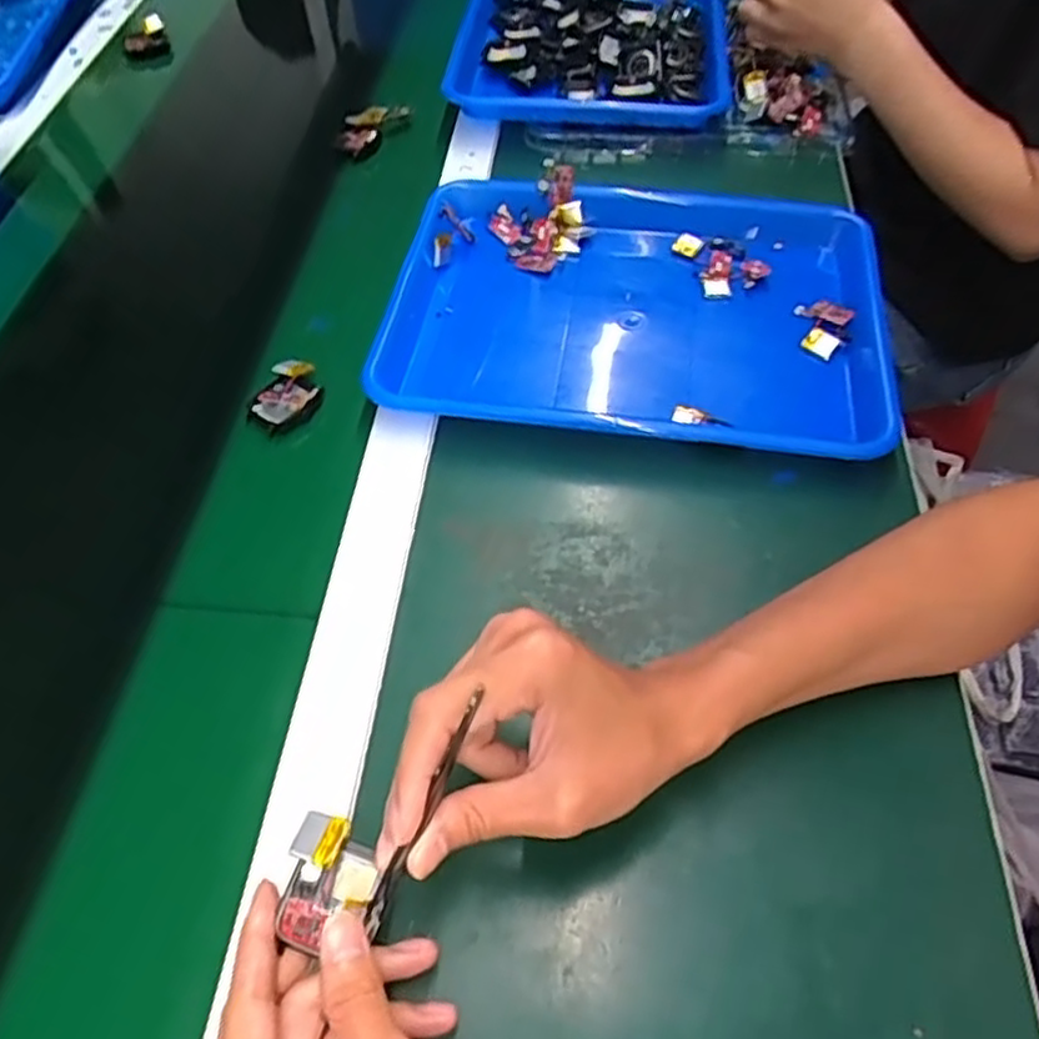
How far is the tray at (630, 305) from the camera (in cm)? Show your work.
Edges: (364, 363), (902, 421)
Actual size across the line of sight ≈ 37.7 cm
Apparent size = √((902 - 364)² + (421 - 363)²) = 541 px
Focal length ≈ 820 px
Depth = focal length · actual size / apparent size = 820 · 37.7 / 541 = 57.1 cm
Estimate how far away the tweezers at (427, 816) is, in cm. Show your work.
Edges: (480, 688), (367, 933)
Actual size across the line of sight ≈ 10.3 cm
Apparent size = √((480 - 367)² + (933 - 688)²) = 270 px
Depth = focal length · actual size / apparent size = 820 · 10.3 / 270 = 31.3 cm
